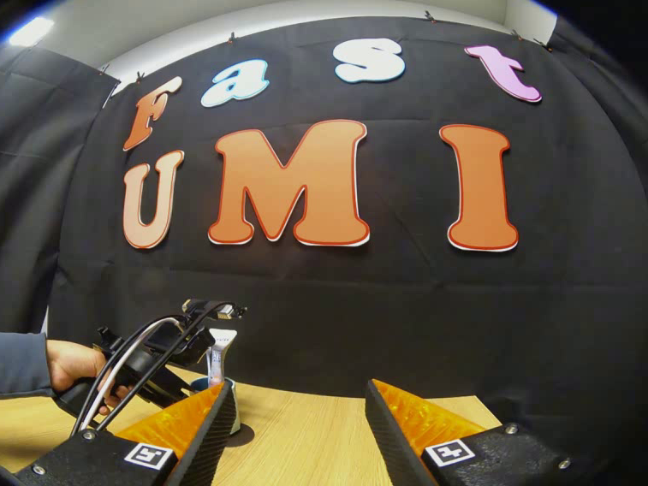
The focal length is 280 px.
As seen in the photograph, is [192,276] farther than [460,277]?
Yes

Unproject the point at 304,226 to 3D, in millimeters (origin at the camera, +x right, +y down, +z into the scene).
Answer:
(-37, -37, 528)

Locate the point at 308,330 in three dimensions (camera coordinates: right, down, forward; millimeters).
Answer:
(-28, 196, 518)

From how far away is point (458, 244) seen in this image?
455 millimetres

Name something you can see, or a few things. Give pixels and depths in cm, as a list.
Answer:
- desktop [293, 465]: 25.3 cm

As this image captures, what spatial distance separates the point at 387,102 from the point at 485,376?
0.681 m

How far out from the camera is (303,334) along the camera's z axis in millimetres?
521

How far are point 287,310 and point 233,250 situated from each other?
0.187 meters

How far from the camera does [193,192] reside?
614mm

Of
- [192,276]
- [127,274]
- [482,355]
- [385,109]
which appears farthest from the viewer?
[127,274]

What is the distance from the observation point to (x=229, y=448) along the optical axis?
27.7 cm

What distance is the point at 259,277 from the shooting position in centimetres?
54.9

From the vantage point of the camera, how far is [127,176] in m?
0.710

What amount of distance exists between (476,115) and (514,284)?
393 mm

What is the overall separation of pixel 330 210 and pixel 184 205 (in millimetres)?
374

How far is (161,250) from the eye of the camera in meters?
0.626

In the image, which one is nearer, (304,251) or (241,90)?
(304,251)

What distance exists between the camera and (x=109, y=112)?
779 millimetres
